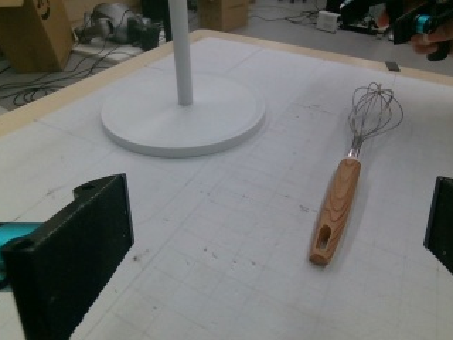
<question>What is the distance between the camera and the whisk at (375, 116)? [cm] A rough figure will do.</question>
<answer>42 centimetres</answer>
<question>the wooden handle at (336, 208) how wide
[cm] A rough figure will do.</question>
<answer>2 centimetres</answer>
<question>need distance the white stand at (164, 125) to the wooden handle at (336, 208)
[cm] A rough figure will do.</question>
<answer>22 centimetres</answer>
